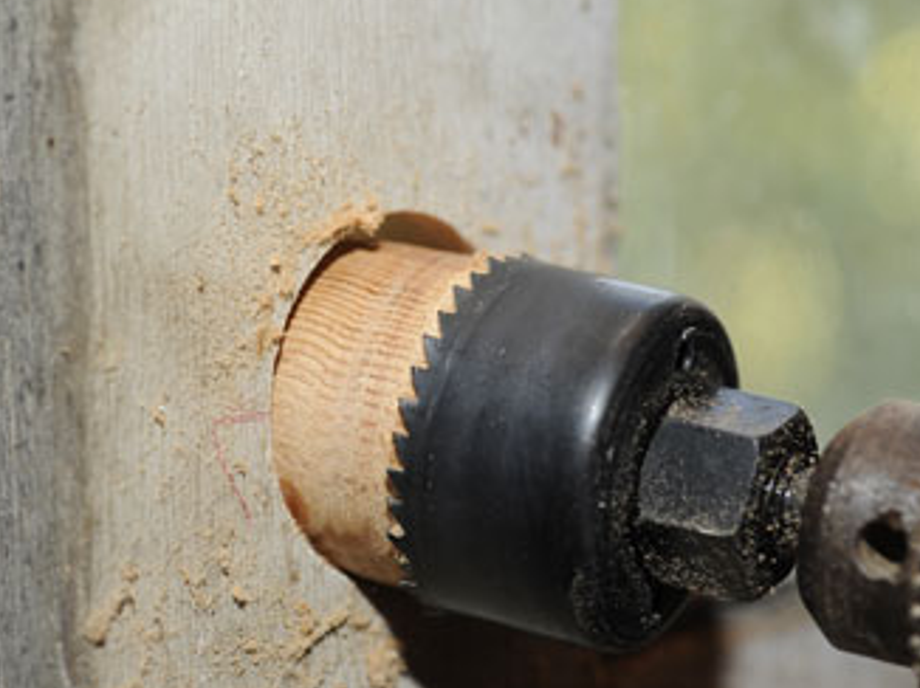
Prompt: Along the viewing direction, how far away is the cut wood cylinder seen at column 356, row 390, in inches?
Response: The distance from the camera to the cut wood cylinder seen at column 356, row 390 is 13.4 in.

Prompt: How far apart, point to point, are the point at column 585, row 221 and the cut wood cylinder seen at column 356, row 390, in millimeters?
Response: distance from the point at column 585, row 221 to the cut wood cylinder seen at column 356, row 390 is roughly 78 mm

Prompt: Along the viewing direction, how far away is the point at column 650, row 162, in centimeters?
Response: The depth of the point at column 650, row 162 is 41.4 cm.

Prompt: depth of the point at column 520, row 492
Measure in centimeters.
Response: The estimated depth of the point at column 520, row 492 from the camera is 32.6 cm.

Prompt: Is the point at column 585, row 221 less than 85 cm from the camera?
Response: yes

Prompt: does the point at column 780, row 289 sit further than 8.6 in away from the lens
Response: yes

